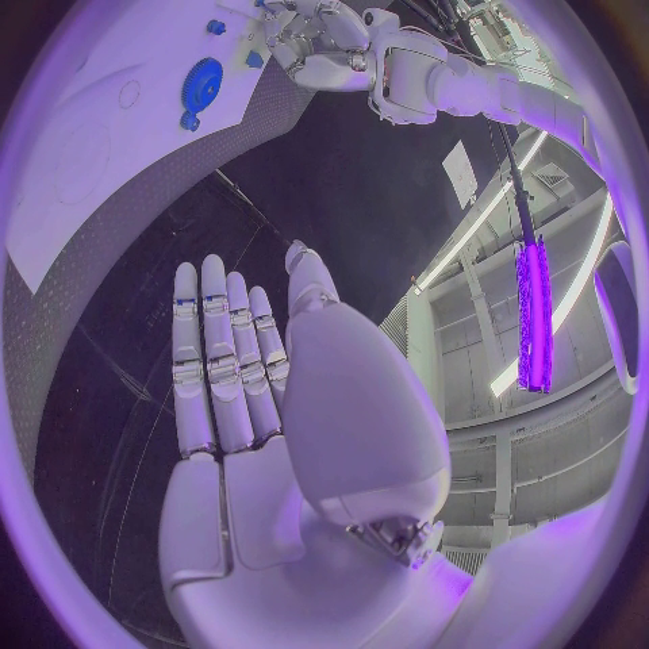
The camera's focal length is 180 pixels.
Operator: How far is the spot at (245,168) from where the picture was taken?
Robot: 77.6 centimeters
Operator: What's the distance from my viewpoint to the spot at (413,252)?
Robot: 107.8 centimeters
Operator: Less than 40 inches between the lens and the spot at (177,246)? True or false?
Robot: true
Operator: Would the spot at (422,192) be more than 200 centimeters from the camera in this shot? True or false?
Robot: false
